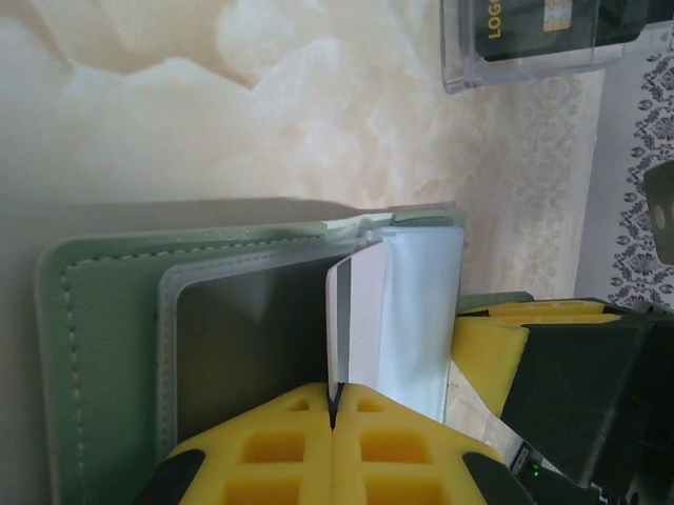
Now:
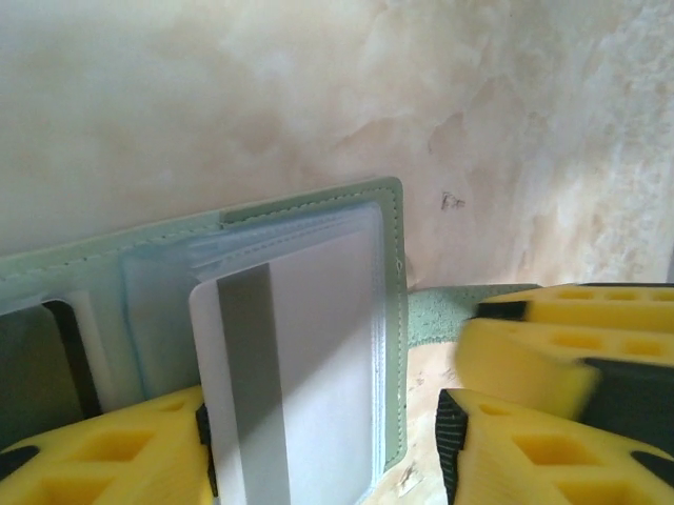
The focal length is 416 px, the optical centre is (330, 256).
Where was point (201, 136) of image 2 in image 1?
[350, 185]
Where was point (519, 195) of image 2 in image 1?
[496, 241]
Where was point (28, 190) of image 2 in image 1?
[270, 217]
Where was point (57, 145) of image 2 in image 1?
[287, 186]
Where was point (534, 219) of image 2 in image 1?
[503, 261]
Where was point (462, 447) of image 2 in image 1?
on the gripper
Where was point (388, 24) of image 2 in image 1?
[441, 113]
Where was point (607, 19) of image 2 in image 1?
[543, 115]
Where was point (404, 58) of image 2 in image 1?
[447, 137]
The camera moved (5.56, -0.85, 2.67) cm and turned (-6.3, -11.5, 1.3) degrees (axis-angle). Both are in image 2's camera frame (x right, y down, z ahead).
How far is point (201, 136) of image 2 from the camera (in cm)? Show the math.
Same point in image 1: (350, 185)
Lens distortion: small
Corrected for the turn = (350, 185) rotated by (6.3, 11.5, -1.3) degrees = (435, 132)
Shift in x = 435 - 201 = 234 px
Pixels from centre = 435 - 330 = 105 px
Depth = (focal length · move right - pixels from centre · move ahead) / shift = (416 · 5.56 - 105 · 2.67) / 234 = (2312.96 - 280.35) / 234 = 2032.61 / 234 = 8.7 cm
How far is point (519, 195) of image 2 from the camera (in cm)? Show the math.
Same point in image 1: (496, 241)
Lens distortion: small
Corrected for the turn = (496, 241) rotated by (6.3, 11.5, -1.3) degrees = (605, 185)
Shift in x = 605 - 519 = 86 px
Pixels from centre = 605 - 330 = 275 px
Depth = (focal length · move right - pixels from centre · move ahead) / shift = (416 · 5.56 - 275 · 2.67) / 86 = (2312.96 - 734.25) / 86 = 1578.71 / 86 = 18.4 cm
